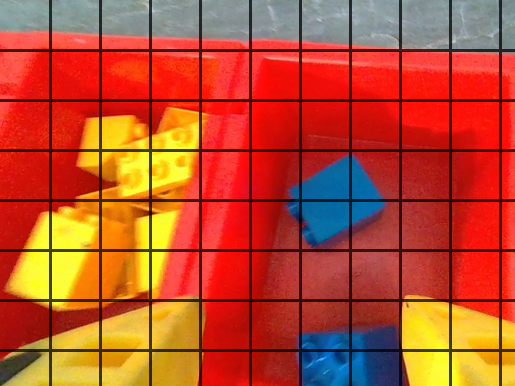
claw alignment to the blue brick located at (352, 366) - right: 0.020 metres, then down: 0.057 metres
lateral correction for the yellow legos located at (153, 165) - left: 0.081 metres
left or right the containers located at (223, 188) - left
